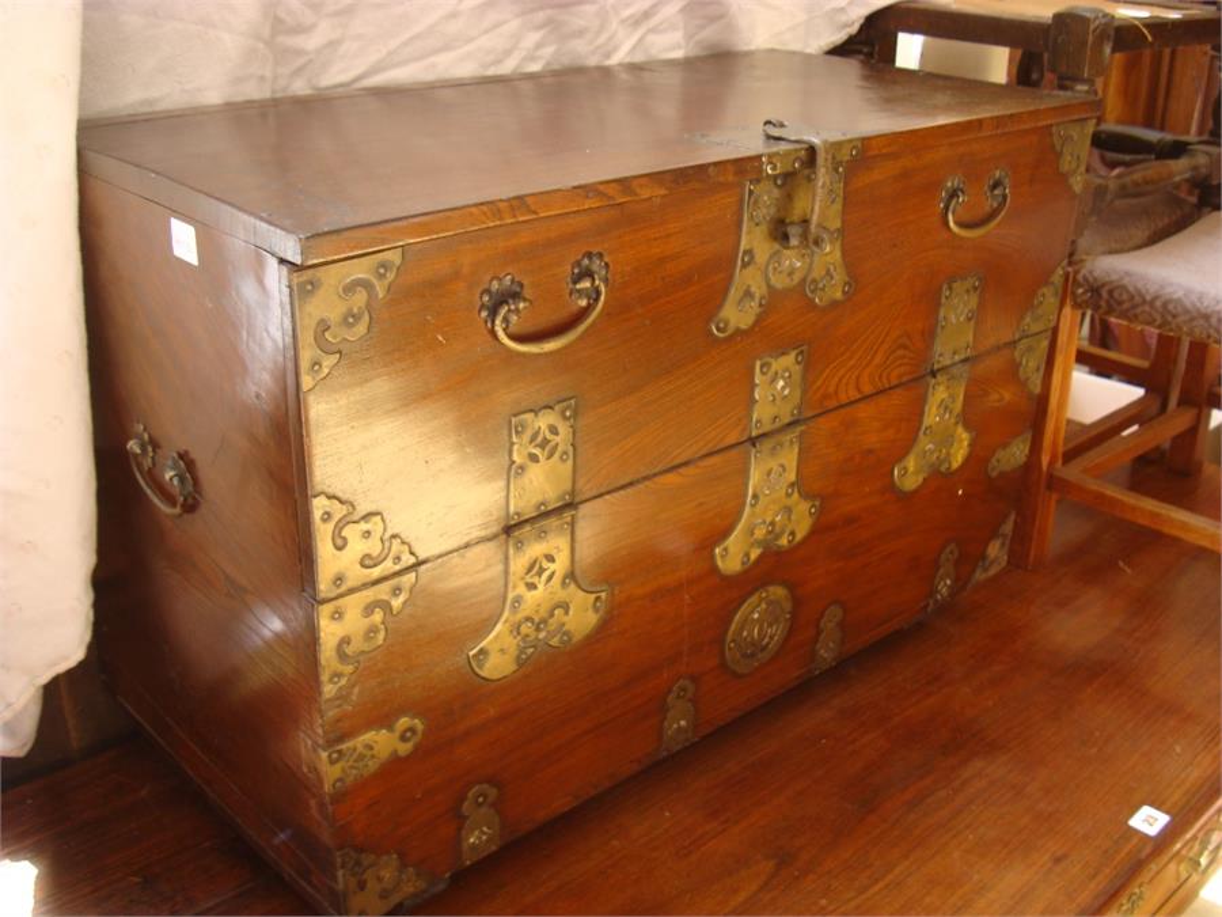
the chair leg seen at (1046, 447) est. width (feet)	0.1
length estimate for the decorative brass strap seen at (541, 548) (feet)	0.8
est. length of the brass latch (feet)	0.6
